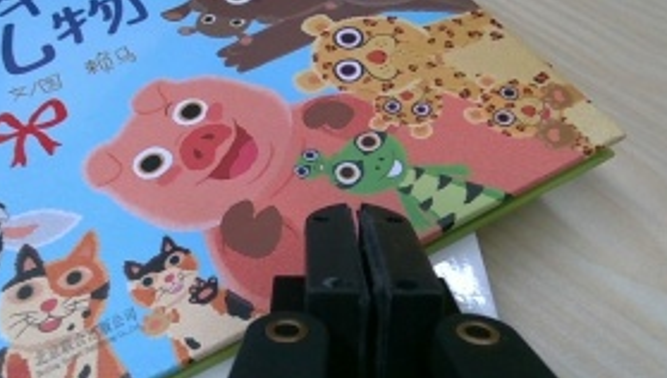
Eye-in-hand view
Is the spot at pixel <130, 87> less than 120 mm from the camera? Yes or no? No.
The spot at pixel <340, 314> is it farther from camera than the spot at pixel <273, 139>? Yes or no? No.
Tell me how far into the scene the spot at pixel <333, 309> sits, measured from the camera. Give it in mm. 70 mm.
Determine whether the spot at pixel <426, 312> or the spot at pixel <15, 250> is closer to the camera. The spot at pixel <426, 312>.
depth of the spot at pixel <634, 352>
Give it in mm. 133 mm.
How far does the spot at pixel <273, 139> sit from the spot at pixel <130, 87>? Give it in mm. 51 mm.
